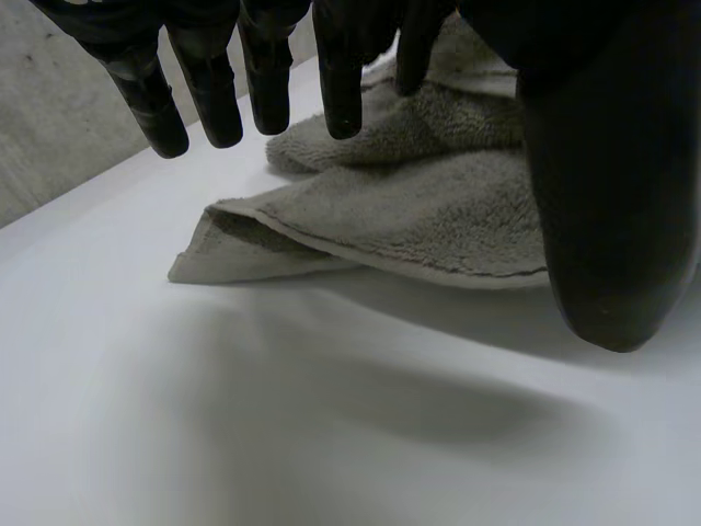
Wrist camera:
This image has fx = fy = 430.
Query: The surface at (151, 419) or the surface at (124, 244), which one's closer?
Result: the surface at (151, 419)
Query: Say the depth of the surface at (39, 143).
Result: 53.9 cm
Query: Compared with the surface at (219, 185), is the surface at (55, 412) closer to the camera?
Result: yes
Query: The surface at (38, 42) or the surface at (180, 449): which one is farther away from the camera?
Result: the surface at (38, 42)
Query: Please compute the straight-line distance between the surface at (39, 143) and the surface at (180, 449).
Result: 53.1 cm
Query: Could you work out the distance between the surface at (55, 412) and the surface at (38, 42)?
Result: 51.7 cm
